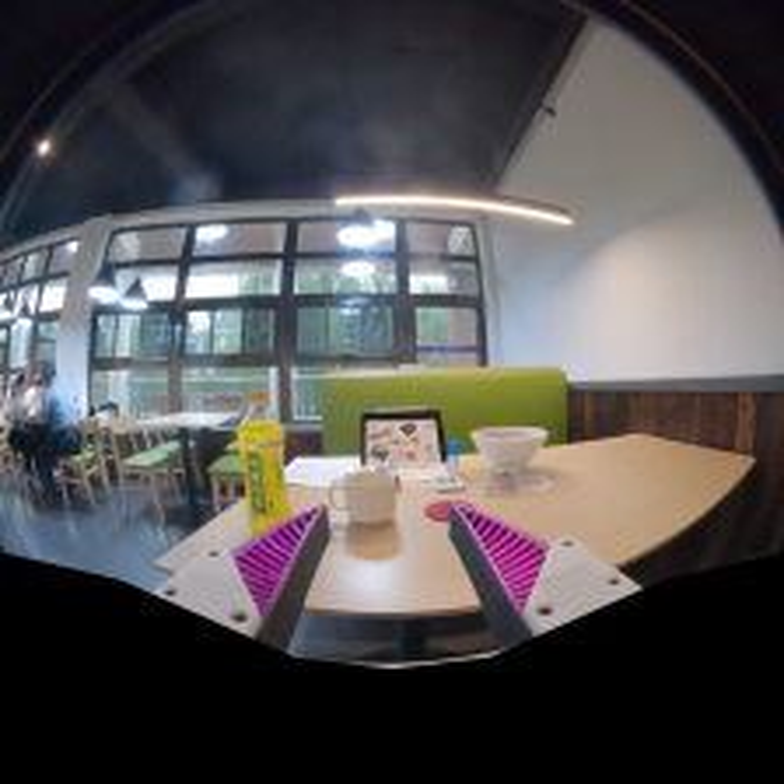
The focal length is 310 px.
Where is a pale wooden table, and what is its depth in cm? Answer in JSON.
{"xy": [386, 579], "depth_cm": 30.5}
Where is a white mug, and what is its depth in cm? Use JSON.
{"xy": [369, 495], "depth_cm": 44.8}
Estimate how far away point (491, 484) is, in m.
0.643
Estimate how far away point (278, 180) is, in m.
2.611
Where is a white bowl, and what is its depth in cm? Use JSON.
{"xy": [512, 449], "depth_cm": 65.9}
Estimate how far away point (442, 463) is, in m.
0.850
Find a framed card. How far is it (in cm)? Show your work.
Location: (404, 442)
Opposite edges: (362, 439), (442, 439)
Apparent span = 442 - 362 = 80 px
True span ~ 24.4 cm
Depth = focal length * true span / apparent span = 310 * 24.4 / 80 = 94.5 cm
